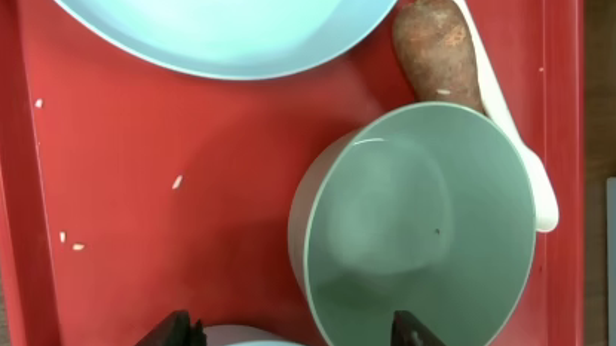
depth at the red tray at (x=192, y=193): 20.6 cm
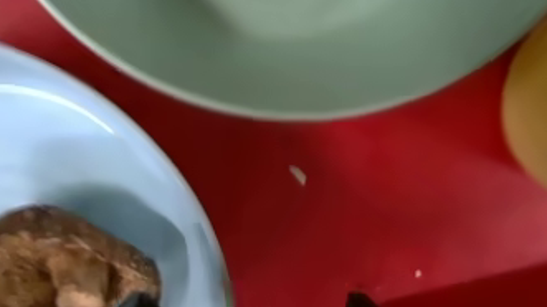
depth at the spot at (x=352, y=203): 15.5 cm
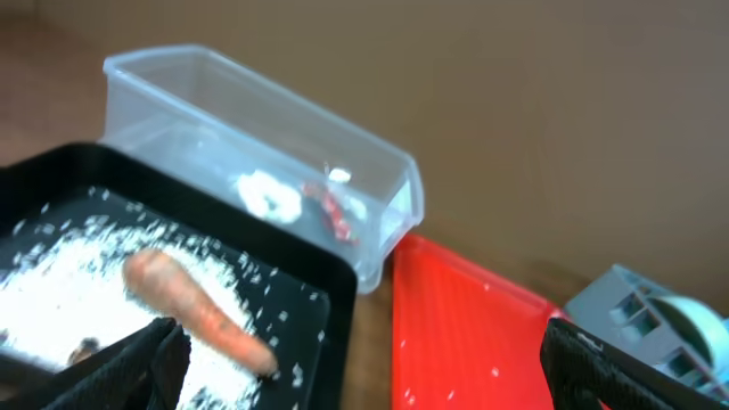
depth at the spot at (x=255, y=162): 32.1 cm
